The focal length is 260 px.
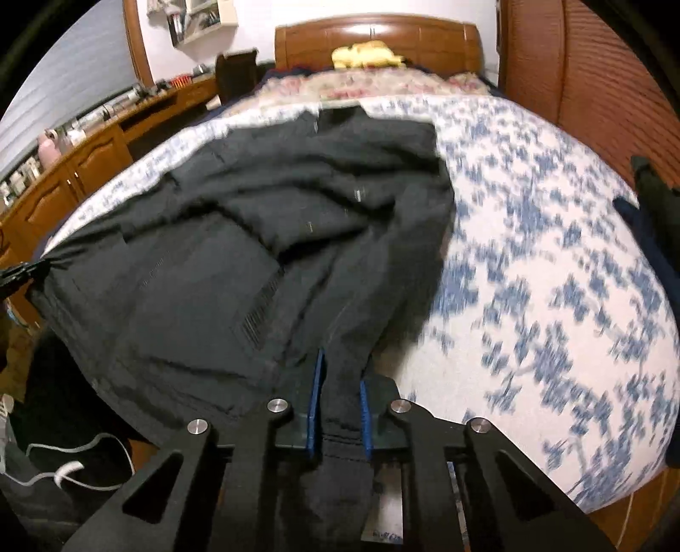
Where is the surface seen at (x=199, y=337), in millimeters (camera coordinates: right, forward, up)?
(-105, 180, -37)

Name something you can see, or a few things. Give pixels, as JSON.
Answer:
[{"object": "wooden desk", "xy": [77, 161]}]

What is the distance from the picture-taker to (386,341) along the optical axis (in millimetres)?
163

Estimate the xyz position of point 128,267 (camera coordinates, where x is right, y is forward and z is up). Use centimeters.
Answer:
(-23.9, 23.2, 2.5)

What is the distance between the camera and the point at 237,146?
0.393 metres

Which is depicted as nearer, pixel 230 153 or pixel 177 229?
pixel 177 229

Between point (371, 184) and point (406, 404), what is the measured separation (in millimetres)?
246

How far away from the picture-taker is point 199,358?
169 mm

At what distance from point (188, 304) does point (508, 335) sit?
250 millimetres

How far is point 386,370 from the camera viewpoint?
15.0 cm

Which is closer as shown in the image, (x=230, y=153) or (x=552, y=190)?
(x=552, y=190)

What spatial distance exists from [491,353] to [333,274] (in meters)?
0.129

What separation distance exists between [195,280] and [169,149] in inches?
29.47

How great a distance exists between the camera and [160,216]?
0.925ft

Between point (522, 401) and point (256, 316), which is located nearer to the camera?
point (522, 401)

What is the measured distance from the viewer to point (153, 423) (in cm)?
13.5

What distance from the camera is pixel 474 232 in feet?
0.756

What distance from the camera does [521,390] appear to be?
125mm
